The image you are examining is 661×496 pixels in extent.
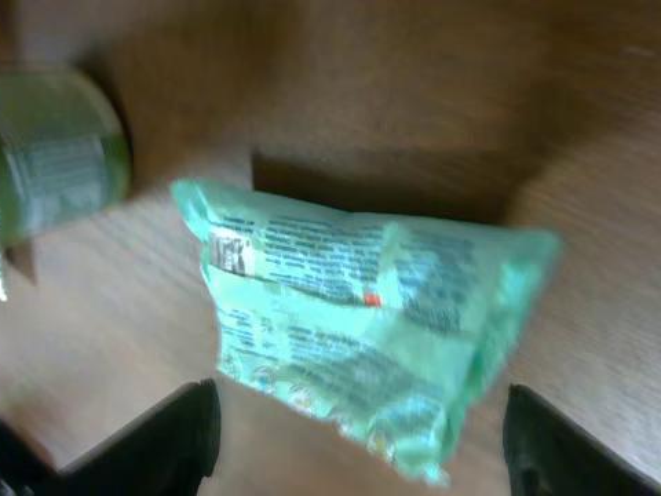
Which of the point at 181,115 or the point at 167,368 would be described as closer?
the point at 181,115

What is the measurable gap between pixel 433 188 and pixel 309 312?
0.177 ft

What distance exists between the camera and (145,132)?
0.20 meters

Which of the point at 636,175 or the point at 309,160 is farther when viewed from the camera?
the point at 309,160

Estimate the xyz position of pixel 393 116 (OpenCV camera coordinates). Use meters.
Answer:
(0.019, -0.041, 0.137)

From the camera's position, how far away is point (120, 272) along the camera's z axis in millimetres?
248

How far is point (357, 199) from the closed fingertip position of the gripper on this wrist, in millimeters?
78

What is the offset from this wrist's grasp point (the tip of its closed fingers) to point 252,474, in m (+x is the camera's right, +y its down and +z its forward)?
(-0.047, 0.092, 0.157)

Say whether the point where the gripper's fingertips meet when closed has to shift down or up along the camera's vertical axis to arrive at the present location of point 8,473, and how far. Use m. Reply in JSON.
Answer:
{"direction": "down", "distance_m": 0.184}

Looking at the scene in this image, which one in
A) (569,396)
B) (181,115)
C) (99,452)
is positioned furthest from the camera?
(181,115)

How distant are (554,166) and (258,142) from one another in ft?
0.34

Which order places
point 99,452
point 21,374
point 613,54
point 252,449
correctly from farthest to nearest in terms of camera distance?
point 21,374 > point 252,449 > point 613,54 > point 99,452

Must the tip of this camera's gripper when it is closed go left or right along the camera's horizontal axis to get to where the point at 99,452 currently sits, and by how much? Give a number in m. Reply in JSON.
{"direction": "left", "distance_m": 0.038}

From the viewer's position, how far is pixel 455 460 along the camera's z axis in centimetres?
17.1

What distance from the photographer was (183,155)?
0.624 ft

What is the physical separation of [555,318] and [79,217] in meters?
0.19

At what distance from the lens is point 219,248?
0.475 feet

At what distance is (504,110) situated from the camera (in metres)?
0.12

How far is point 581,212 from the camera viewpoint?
0.12m

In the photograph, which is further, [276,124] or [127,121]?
[127,121]

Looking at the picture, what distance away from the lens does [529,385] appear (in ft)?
0.47

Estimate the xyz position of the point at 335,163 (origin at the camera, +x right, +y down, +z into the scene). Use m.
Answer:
(0.002, -0.029, 0.154)

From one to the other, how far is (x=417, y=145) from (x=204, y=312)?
0.452ft

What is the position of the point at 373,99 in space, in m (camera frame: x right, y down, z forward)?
(0.014, -0.046, 0.139)

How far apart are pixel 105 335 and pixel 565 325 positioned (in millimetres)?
260

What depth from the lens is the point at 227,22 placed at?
0.513 ft

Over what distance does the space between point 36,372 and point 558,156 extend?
1.329 feet
